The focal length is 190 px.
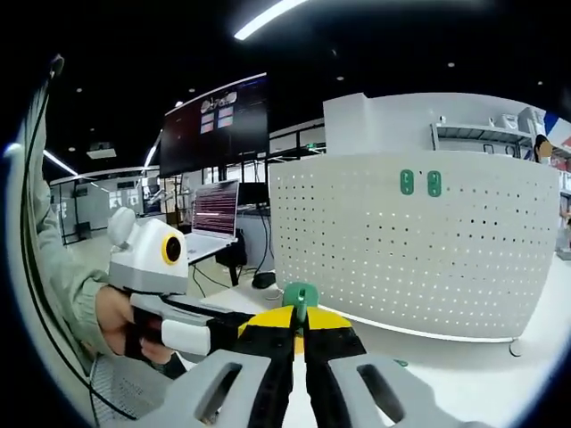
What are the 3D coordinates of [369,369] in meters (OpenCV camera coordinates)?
(0.028, 0.057, 0.051)

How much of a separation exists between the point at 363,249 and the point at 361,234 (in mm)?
29

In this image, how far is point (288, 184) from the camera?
461 millimetres

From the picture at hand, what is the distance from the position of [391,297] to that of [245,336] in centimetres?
35.2

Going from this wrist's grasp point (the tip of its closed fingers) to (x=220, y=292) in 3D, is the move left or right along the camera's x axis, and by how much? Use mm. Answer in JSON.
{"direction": "left", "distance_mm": 250}

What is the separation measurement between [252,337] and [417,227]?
1.044ft

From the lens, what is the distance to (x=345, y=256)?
0.388 m

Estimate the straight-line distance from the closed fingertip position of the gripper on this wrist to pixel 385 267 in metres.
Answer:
0.266

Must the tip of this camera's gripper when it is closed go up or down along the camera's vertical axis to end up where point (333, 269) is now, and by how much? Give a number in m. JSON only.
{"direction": "down", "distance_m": 0.059}

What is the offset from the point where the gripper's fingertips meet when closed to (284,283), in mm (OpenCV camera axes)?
(-47, 132, 399)

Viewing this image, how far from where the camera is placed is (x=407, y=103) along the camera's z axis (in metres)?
2.076

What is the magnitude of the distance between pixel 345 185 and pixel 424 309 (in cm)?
30.7

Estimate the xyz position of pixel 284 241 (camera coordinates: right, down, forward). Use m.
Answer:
(-0.033, 0.058, 0.501)

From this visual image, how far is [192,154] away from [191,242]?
37.1cm

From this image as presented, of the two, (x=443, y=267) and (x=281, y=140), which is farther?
(x=281, y=140)

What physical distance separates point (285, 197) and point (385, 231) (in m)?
0.256

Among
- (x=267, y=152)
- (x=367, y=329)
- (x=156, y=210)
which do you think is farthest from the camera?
(x=156, y=210)

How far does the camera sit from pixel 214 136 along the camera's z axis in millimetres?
638

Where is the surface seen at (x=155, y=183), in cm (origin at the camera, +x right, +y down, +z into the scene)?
(-397.9, -102.4, 419.3)

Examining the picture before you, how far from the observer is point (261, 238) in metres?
2.515

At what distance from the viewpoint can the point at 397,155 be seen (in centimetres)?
28.8

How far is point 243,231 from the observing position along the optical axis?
2.768 m

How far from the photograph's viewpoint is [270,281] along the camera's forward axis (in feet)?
1.936

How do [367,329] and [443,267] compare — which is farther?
[367,329]

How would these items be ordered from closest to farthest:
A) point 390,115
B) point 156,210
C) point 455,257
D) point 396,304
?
point 455,257, point 396,304, point 390,115, point 156,210

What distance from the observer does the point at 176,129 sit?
68.1 cm
